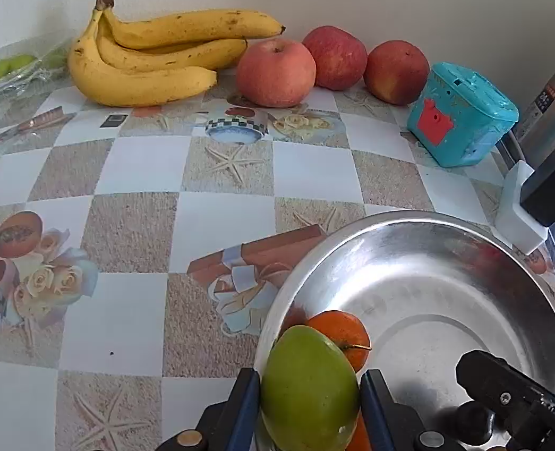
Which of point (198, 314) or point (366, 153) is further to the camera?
point (366, 153)

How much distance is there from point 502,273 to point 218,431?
226 millimetres

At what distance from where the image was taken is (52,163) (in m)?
0.232

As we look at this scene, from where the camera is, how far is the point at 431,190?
0.271 metres

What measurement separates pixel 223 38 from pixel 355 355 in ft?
1.055

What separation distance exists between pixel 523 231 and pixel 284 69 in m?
0.259

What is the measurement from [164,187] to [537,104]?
1.460 feet

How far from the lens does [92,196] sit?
21.5cm

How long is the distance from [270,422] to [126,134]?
251mm

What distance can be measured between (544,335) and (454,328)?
82mm

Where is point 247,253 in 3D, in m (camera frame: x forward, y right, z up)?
(0.204, -0.019, -0.017)

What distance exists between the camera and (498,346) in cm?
18.6

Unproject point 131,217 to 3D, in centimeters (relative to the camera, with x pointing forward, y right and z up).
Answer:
(20.8, -10.0, 0.9)

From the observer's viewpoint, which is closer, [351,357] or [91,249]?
[351,357]

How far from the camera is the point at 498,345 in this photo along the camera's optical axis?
0.187 m

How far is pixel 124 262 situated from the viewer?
0.191 m

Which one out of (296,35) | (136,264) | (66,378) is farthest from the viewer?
(296,35)

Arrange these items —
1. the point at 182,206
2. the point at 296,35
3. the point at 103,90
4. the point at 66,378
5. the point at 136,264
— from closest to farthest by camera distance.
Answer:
the point at 66,378 < the point at 136,264 < the point at 182,206 < the point at 103,90 < the point at 296,35

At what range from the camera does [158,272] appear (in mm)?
189

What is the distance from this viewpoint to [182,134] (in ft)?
0.857

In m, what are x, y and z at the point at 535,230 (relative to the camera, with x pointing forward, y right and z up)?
(0.232, 0.233, 0.008)

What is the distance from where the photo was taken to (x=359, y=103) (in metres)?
0.337

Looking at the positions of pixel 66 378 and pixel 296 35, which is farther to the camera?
pixel 296 35
